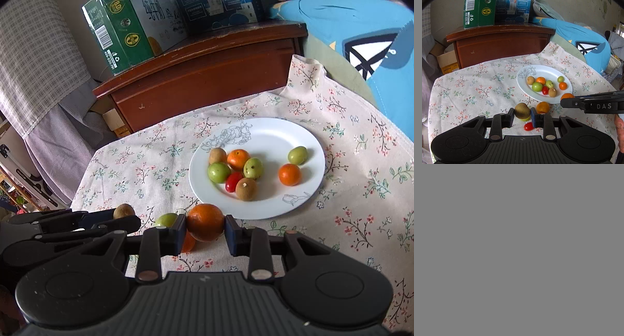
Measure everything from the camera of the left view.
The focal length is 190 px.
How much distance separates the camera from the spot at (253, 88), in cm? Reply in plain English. Looking through the camera, the spot at (253, 88) is about 38.6 centimeters away.
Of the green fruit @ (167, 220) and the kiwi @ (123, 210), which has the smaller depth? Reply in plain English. Comparing how far the green fruit @ (167, 220) and the kiwi @ (123, 210) are from the camera, the nearer is the kiwi.
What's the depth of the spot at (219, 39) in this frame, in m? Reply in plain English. The spot at (219, 39) appears at a camera distance of 0.296 meters.
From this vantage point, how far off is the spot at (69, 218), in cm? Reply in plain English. The spot at (69, 218) is at a depth of 17.1 centimeters.
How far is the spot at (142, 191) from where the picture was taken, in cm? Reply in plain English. In this image, the depth of the spot at (142, 191) is roughly 32.4 centimeters.
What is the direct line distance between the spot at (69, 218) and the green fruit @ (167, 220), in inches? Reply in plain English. From the spot at (69, 218) to the green fruit @ (167, 220) it is 4.8 inches.
